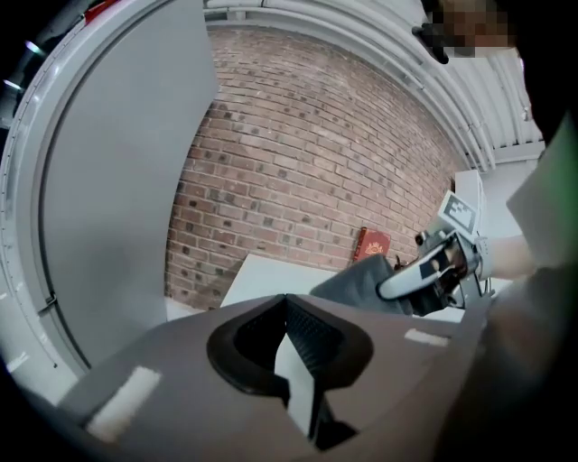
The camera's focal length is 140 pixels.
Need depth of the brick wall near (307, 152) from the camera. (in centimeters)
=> The depth is 62.2 cm.
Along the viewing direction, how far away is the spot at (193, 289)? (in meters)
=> Close to 0.592 m.
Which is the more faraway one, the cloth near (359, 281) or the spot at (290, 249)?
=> Looks like the spot at (290, 249).
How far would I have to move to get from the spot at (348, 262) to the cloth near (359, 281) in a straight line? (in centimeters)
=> About 62.8 cm apart.
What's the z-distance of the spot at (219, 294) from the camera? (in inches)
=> I'd estimate 24.3 in.
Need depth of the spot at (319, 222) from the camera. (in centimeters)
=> Depth: 66.4 cm.
